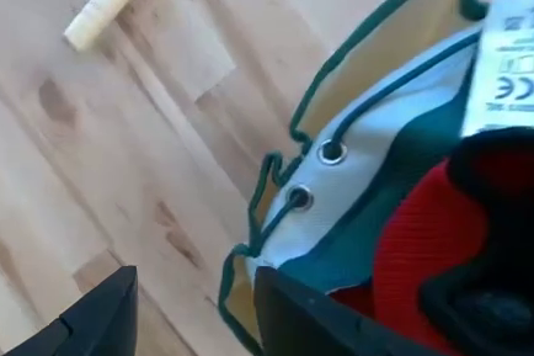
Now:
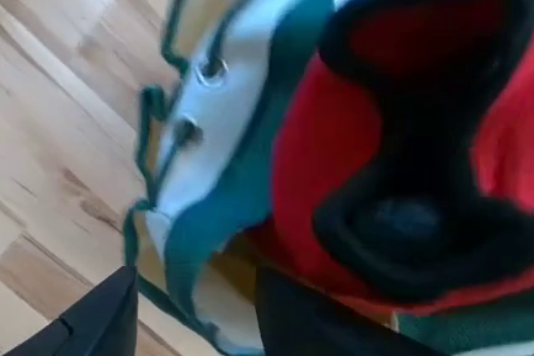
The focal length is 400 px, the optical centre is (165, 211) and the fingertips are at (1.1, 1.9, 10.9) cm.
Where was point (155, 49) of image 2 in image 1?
[264, 113]
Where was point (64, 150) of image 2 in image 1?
[163, 184]
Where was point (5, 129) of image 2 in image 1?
[117, 156]
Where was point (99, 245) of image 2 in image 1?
[174, 274]
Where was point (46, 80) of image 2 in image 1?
[162, 121]
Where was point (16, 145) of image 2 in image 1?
[123, 172]
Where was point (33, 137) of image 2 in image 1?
[139, 167]
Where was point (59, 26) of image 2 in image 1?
[185, 80]
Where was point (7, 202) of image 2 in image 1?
[103, 219]
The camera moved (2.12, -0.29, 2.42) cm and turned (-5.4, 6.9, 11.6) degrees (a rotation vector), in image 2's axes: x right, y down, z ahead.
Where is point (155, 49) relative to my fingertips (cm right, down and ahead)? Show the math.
Match in image 1: (264, 113)
Lens distortion: small
Without the rotation = (264, 113) rotated by (5.4, -6.9, -11.6) degrees = (191, 61)
Shift in x = 191 - 155 = 36 px
Pixels from centre = 191 - 165 = 26 px
Depth = (focal length * move right - pixels from centre * move ahead) / shift = (400 * 2.12 - 26 * 2.42) / 36 = (848 - 62.92) / 36 = 785.08 / 36 = 21.8 cm
Right of the camera = (x - centre x) * depth / focal length = (155 - 165) * 21.8 / 400 = -0.5 cm
Down from the camera = (y - centre y) * depth / focal length = (49 - 211) * 21.8 / 400 = -8.8 cm
From the fingertips = (right, down, depth) - fingertips = (-0.5, -8.8, 21.8) - (1.1, 1.9, 10.9) = (-1.6, -10.7, 10.9) cm
Between the fingers? no
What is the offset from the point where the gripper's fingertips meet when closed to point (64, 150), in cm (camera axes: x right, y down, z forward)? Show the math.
Match in image 1: (163, 184)
Lens distortion: small
Without the rotation = (163, 184) rotated by (5.4, -6.9, -11.6) degrees = (105, 151)
Shift in x = 105 - 64 = 41 px
Pixels from centre = 105 - 165 = -60 px
Depth = (focal length * move right - pixels from centre * move ahead) / shift = (400 * 2.12 - (-60) * 2.42) / 41 = (848 - (-145.2)) / 41 = 993.2 / 41 = 24.2 cm
Right of the camera = (x - centre x) * depth / focal length = (64 - 165) * 24.2 / 400 = -6.1 cm
Down from the camera = (y - centre y) * depth / focal length = (150 - 211) * 24.2 / 400 = -3.7 cm
From the fingertips = (right, down, depth) - fingertips = (-6.1, -3.7, 24.2) - (1.1, 1.9, 10.9) = (-7.2, -5.6, 13.3) cm
Between the fingers? no
